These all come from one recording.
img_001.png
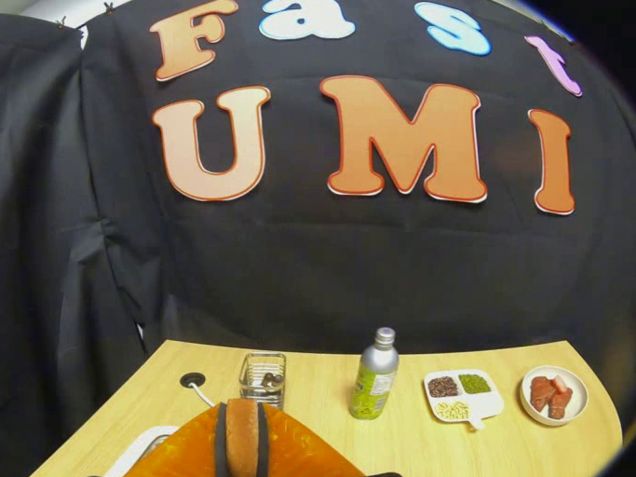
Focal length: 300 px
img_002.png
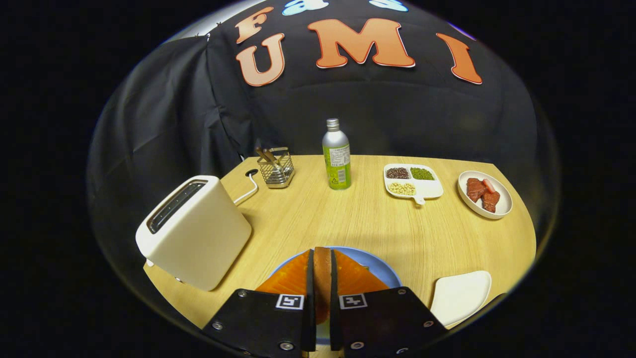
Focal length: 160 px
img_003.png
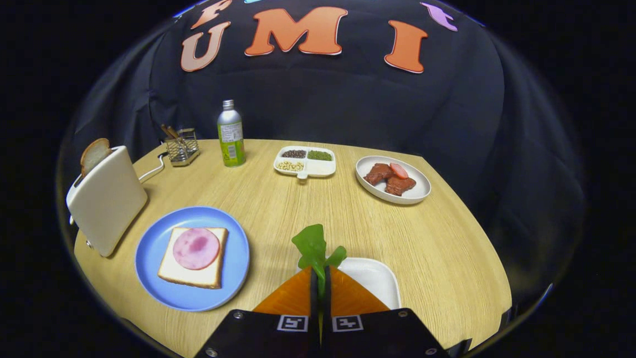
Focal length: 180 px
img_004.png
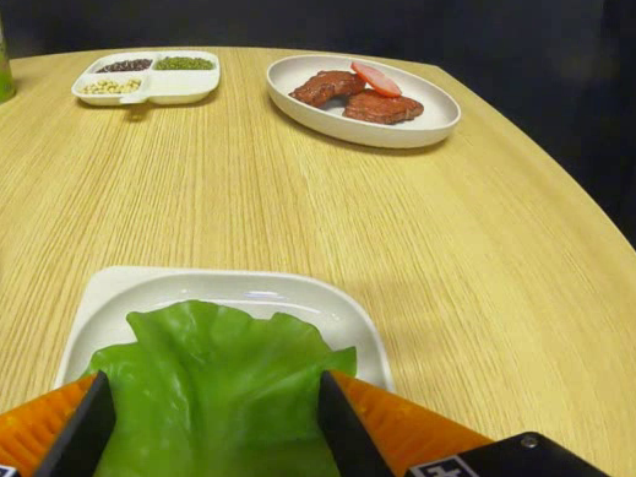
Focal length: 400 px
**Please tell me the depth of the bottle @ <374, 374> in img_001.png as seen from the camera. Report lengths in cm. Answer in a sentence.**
The bottle @ <374, 374> in img_001.png lies at roughly 40.3 cm from the camera.

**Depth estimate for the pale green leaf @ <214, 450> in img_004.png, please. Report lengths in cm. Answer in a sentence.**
The pale green leaf @ <214, 450> in img_004.png appears at a camera distance of 12.0 cm.

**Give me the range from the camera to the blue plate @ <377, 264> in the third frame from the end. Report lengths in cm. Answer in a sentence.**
Along the camera's viewing axis, the blue plate @ <377, 264> in the third frame from the end is 20.4 cm out.

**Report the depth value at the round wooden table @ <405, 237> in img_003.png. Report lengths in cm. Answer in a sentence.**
The distance from the camera to the round wooden table @ <405, 237> in img_003.png is 27.9 cm.

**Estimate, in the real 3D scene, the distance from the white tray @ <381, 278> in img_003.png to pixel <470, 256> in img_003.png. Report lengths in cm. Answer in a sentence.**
The white tray @ <381, 278> in img_003.png and pixel <470, 256> in img_003.png are 21.0 cm apart.

